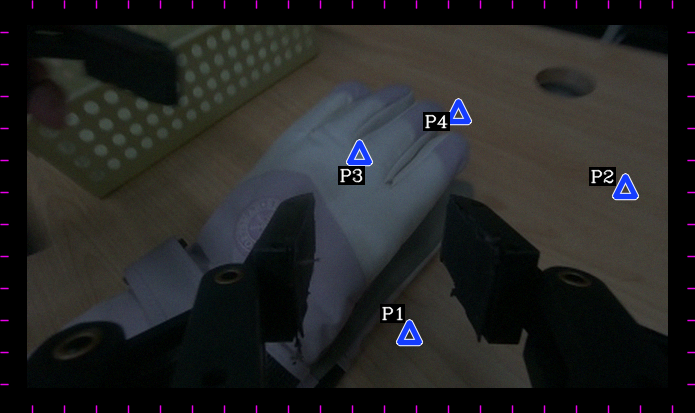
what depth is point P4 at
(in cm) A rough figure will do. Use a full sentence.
The range from the camera to point P4 is 30 centimetres.
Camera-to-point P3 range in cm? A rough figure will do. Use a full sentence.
Point P3 is at a depth of 17 centimetres.
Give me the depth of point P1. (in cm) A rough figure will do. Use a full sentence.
Point P1 sits 19 centimetres from the camera.
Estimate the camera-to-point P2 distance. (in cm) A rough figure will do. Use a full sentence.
The z-distance from the camera to point P2 is 23 centimetres.
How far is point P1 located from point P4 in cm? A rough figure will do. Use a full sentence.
The distance separating point P1 and point P4 is roughly 20 centimetres.
